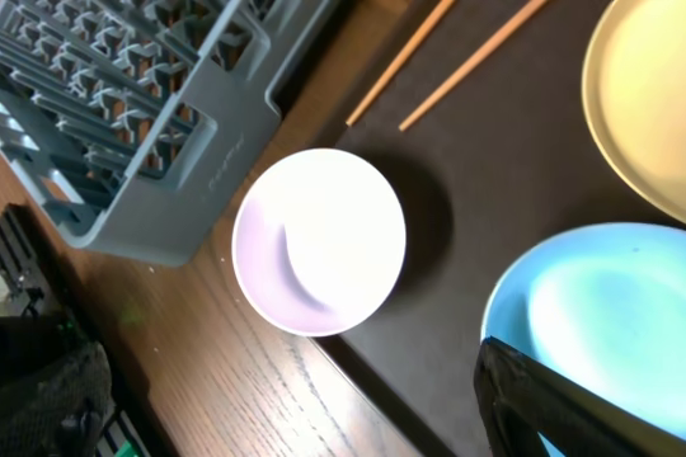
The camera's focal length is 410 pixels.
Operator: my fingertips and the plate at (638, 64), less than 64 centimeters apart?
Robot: Yep
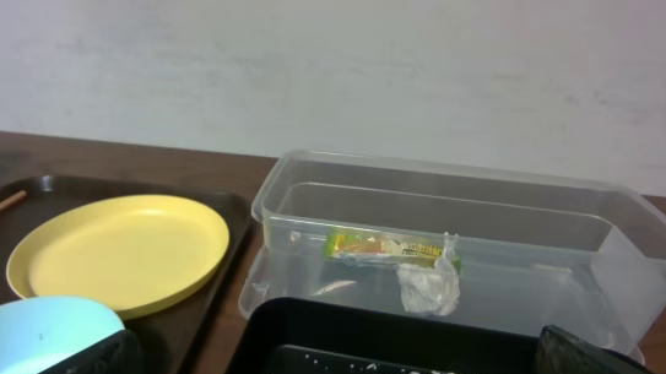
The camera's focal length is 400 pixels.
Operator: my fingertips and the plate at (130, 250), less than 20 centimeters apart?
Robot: Nope
